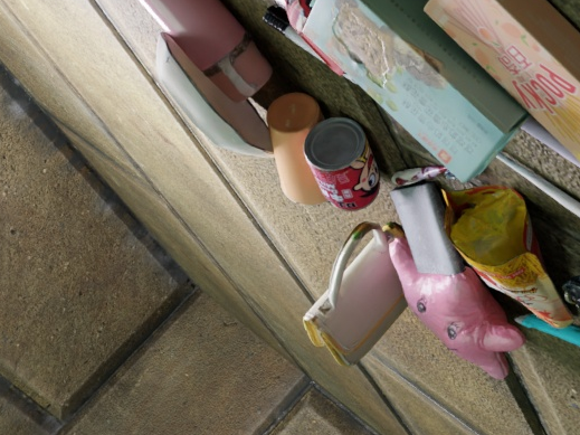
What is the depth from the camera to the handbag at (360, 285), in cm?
122.9
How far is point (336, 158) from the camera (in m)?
1.051
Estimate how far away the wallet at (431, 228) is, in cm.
107.1
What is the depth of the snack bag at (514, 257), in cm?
96.7
